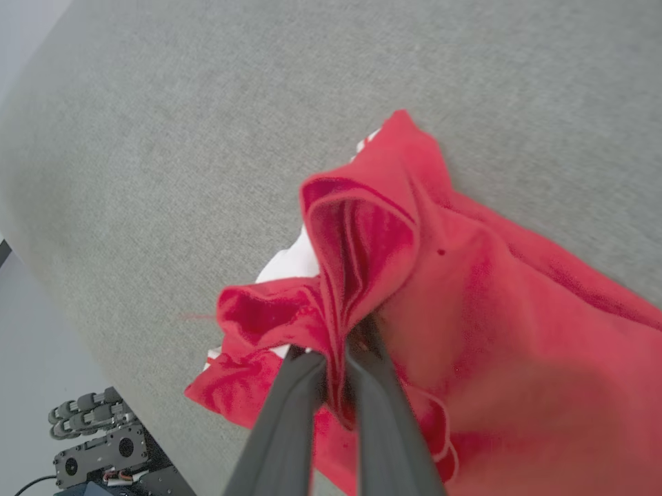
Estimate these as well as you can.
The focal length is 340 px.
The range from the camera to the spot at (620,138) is sixteen centimetres.
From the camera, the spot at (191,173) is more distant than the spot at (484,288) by ten centimetres.
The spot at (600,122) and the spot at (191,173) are twenty-four centimetres apart.
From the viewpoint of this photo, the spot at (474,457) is thirteen centimetres away.
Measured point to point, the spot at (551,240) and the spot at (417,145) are seven centimetres apart.
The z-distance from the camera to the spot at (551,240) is fifteen centimetres.
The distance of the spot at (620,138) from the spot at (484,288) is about eleven centimetres.
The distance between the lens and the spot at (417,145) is sixteen centimetres.
